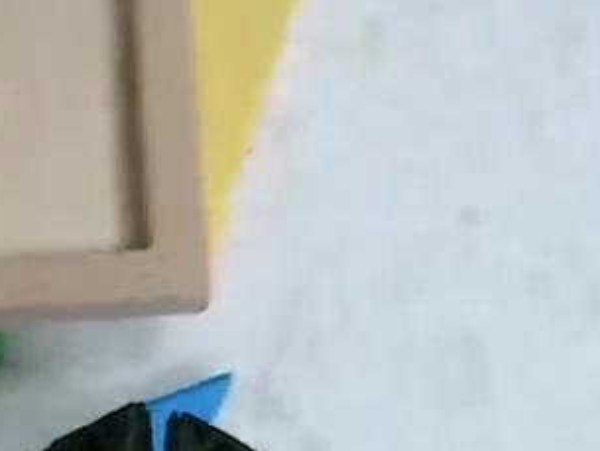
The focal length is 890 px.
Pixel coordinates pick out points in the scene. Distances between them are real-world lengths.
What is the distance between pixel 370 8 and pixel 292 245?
58mm

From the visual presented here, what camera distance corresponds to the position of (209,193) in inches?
6.69

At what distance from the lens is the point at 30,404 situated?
0.492ft

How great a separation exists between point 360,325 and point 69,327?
0.181 ft

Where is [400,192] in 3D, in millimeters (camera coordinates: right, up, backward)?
(20, 7, -185)

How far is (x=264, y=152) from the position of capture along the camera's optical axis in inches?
7.11

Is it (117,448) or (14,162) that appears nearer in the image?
(117,448)

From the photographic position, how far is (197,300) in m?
0.157

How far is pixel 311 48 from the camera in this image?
0.631 ft

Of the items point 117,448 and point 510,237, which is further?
point 510,237

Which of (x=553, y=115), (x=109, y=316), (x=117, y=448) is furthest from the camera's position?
(x=553, y=115)

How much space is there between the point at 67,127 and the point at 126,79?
1.5 centimetres

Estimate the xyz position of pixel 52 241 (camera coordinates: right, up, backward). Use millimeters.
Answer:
(-44, -3, -156)

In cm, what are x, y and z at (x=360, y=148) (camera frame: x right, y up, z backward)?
(1.2, 1.5, -18.7)

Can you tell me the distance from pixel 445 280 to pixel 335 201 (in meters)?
0.026

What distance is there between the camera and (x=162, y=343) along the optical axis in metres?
0.161

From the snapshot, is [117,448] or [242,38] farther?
[242,38]

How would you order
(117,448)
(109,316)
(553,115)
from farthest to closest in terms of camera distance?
1. (553,115)
2. (109,316)
3. (117,448)

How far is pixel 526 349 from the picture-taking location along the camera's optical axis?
0.590 feet

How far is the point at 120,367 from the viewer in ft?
0.514

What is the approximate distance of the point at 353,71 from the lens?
19.3 cm

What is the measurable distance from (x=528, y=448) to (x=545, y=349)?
0.78 inches
